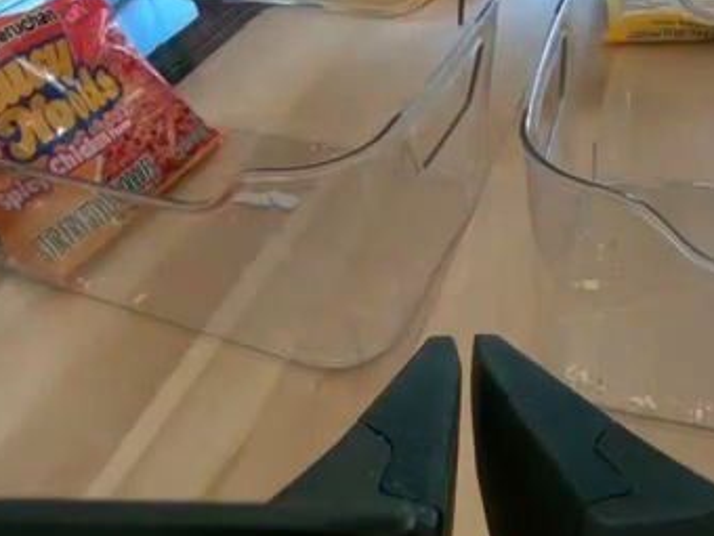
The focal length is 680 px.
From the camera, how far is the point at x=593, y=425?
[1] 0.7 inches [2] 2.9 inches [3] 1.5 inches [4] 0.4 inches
[2]
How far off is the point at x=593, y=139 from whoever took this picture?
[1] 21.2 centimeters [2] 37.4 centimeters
[2]
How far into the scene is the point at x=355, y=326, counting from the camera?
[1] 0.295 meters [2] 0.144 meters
[1]
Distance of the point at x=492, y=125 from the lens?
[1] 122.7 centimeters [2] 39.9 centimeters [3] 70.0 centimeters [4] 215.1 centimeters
[2]
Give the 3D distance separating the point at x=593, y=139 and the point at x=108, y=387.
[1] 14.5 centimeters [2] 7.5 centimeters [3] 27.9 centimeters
[3]
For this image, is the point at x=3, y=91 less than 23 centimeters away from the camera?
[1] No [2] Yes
[1]
